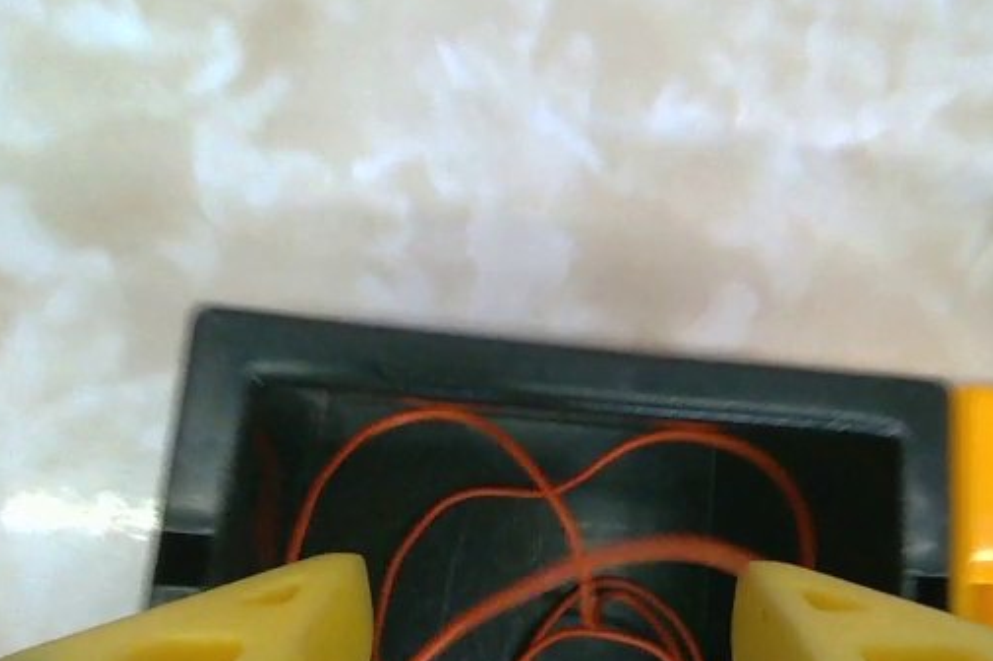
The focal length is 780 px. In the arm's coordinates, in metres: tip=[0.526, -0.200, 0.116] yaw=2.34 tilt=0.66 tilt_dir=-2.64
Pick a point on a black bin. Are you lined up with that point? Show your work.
Black bin: pixel (522, 374)
Where the gripper would land, going straight down: (473, 529)
Offset right in the picture ≈ -0.001 m
Offset up in the picture ≈ 0.029 m
Picture right, in the arm's axes = (cos(yaw), sin(yaw)) = (cos(2.34), sin(2.34)) = (-0.696, 0.718)
Picture up, in the arm's axes = (-sin(yaw), cos(yaw)) = (-0.718, -0.696)
Move = offset right × picture right + offset up × picture up = -0.001 × (-0.696, 0.718) + 0.029 × (-0.718, -0.696) = (-0.020, -0.021) m
New position = tip + move = (0.526, -0.200) + (-0.020, -0.021) = (0.506, -0.221) m
Length of the move = √((-0.020)² + (-0.021)²) = 0.029 m
Lined up (within 0.02 m)? 0.029 ≥ 0.02, so no
